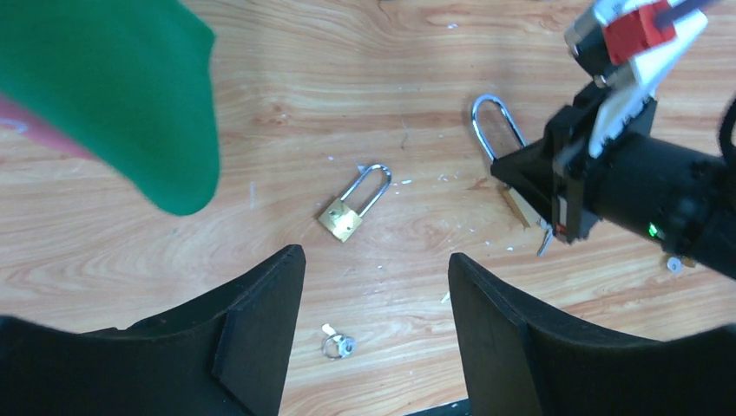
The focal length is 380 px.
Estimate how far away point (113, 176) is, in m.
0.271
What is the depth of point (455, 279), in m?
0.135
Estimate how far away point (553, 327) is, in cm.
7.5
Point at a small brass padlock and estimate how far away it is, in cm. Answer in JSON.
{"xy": [341, 218], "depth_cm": 30.7}
